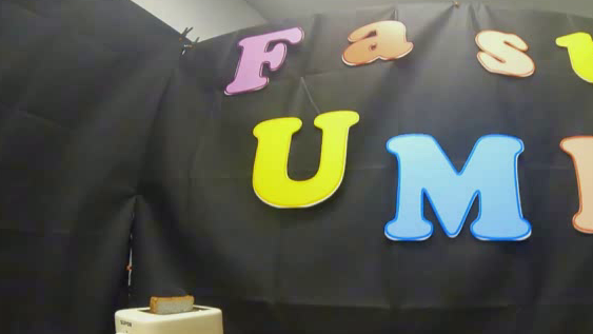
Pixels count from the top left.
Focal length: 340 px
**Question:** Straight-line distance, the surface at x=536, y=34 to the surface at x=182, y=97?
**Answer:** 137.2 cm

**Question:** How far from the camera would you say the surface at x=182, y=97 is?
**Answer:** 141.7 cm

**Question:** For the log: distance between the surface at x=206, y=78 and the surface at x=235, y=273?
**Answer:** 93.0 cm

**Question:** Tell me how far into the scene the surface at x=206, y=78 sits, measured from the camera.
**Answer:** 141.0 cm

